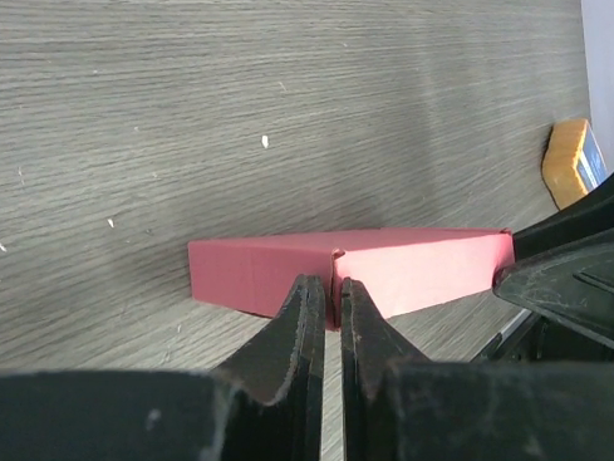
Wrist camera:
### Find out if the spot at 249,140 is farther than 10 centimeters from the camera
Yes

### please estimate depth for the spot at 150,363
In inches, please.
7.6 inches, roughly.

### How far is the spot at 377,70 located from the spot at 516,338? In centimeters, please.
Around 26.0 centimeters, point to point.

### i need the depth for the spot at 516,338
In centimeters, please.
Approximately 40.8 centimeters.

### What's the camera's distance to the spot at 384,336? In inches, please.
Roughly 3.8 inches.

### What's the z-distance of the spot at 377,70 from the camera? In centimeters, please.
28.8 centimeters.

